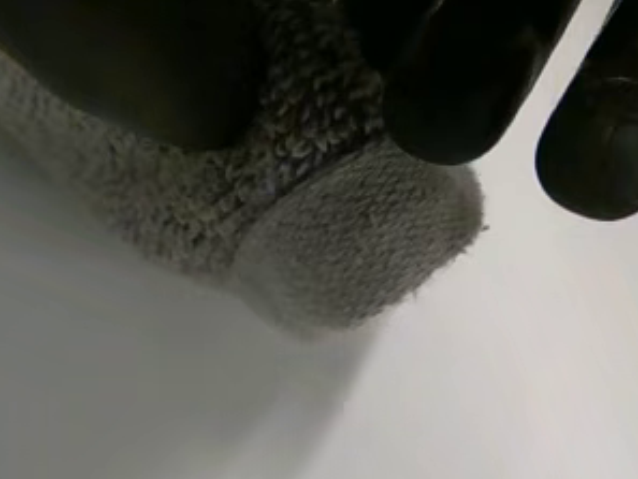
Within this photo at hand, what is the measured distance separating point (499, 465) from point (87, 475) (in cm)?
12.6

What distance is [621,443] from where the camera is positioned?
288 mm

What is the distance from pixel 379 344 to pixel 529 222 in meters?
0.102

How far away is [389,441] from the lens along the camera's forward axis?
0.706 ft

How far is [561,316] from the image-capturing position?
0.955 feet

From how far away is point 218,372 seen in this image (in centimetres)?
18.7

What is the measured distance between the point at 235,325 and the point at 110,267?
3.3 centimetres

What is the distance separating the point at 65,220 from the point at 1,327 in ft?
0.090

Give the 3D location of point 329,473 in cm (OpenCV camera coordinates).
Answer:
(0.3, 5.5, 19.9)

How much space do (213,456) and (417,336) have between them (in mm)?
78

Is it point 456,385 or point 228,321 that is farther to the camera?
point 456,385

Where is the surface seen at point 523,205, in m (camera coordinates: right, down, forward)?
(0.073, -0.012, 0.303)

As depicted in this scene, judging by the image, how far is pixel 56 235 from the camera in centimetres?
17.3

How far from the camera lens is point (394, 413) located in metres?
0.220

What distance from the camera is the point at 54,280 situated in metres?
0.169

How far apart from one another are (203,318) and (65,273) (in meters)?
0.033

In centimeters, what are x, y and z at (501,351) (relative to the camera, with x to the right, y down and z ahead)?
(5.6, 3.4, 26.0)

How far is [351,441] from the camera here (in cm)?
20.7

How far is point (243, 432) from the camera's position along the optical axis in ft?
0.612
